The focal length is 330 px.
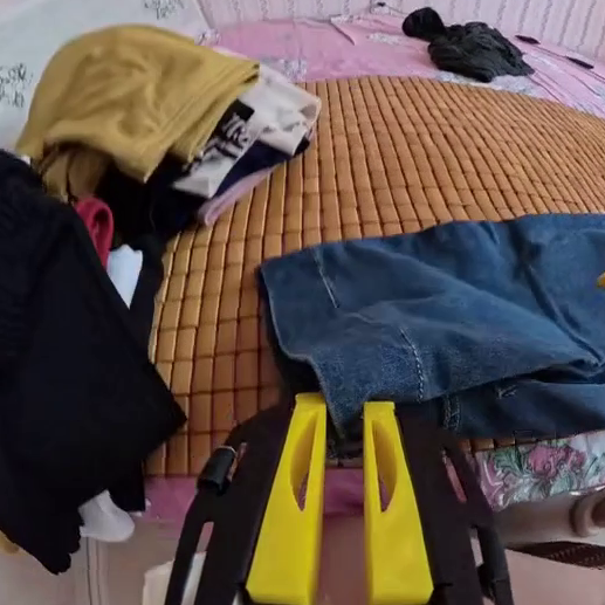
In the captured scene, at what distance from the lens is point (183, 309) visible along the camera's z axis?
1.302 ft

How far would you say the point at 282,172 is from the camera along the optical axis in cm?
52.7

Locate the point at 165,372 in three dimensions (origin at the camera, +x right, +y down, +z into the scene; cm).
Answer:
(-15.5, 7.1, 35.1)

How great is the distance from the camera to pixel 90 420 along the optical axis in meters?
0.237

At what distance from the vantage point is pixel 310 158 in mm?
539

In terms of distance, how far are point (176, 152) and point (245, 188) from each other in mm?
141

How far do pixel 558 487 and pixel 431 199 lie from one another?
16.19 inches

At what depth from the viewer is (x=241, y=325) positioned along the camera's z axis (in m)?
0.370

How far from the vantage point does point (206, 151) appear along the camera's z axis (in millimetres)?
398

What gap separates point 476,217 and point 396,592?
0.476 m

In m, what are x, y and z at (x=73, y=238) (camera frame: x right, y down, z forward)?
(-0.208, -0.070, 0.268)

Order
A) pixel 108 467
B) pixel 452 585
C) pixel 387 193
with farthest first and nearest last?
pixel 387 193, pixel 108 467, pixel 452 585

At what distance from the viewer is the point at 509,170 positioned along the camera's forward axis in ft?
1.597

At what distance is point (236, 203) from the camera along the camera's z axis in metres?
0.497

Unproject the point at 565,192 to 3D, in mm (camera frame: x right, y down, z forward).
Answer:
(442, -227, 459)

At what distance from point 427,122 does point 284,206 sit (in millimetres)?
361

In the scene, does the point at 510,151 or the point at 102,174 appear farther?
the point at 510,151

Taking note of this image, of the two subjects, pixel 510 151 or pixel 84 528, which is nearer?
pixel 84 528

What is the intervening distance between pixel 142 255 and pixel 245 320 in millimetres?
156

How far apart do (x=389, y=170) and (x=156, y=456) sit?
1.647ft

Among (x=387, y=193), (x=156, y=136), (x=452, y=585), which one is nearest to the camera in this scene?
(x=452, y=585)

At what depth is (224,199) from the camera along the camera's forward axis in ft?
1.515

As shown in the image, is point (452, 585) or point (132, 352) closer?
point (452, 585)
